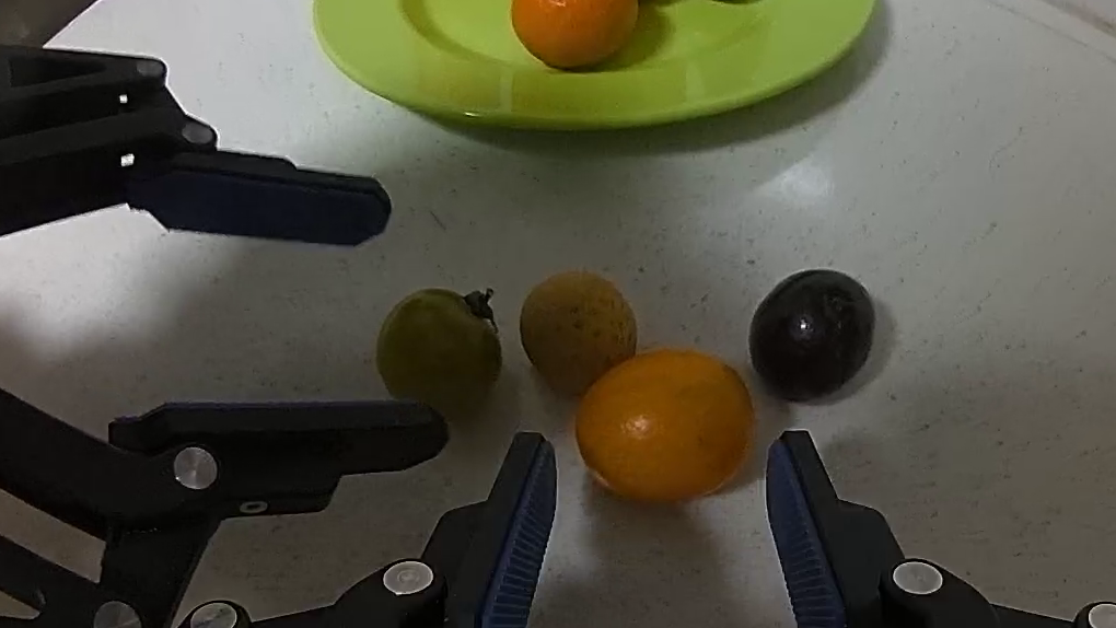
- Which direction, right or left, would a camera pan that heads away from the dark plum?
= left
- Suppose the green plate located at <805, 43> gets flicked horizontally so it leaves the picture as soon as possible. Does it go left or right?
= right
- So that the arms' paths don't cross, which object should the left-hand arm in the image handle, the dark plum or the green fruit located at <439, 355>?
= the green fruit
